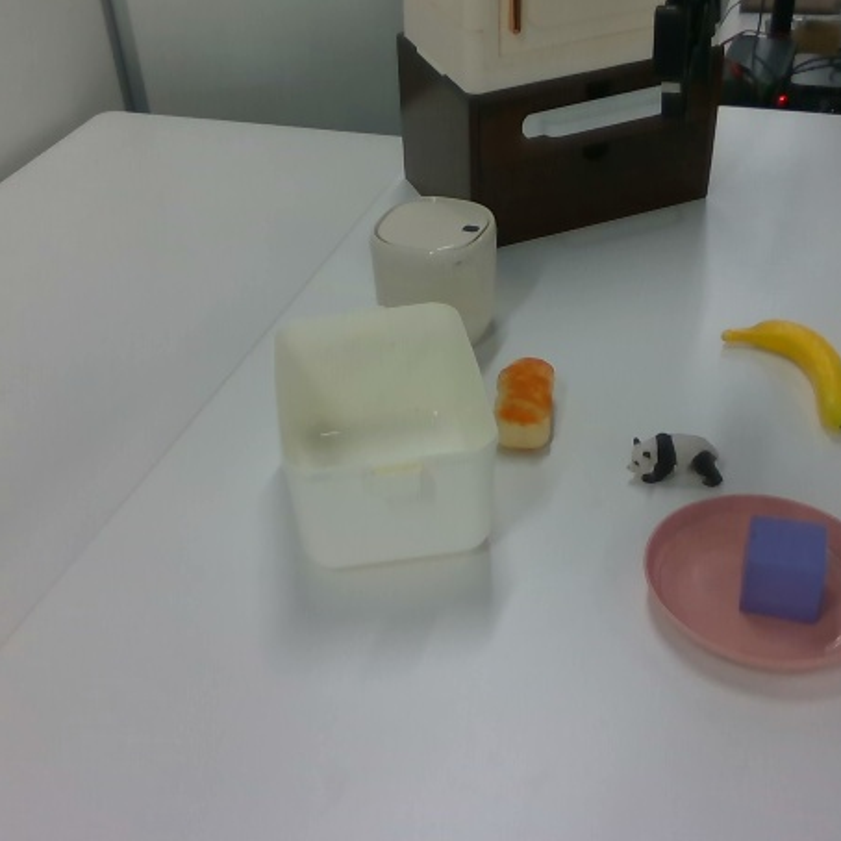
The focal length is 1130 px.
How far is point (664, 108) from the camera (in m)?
1.009
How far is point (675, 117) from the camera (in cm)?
101.7
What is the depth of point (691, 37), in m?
0.981
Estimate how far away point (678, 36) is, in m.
0.951
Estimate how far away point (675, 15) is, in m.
0.946
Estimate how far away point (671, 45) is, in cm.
95.8
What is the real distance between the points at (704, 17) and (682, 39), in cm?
4.9
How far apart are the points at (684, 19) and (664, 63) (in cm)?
5.1
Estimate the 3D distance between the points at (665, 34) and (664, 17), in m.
0.014
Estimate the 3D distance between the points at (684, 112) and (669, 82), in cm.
3.3
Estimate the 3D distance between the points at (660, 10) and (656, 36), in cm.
2.1
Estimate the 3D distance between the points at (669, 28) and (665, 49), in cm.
1.7
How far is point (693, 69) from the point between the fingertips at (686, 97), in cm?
4.5
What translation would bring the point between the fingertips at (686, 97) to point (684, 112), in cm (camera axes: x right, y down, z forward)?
-1.2, 2.4, -4.2
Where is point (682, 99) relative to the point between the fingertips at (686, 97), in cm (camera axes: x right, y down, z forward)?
-1.6, 1.4, -4.8
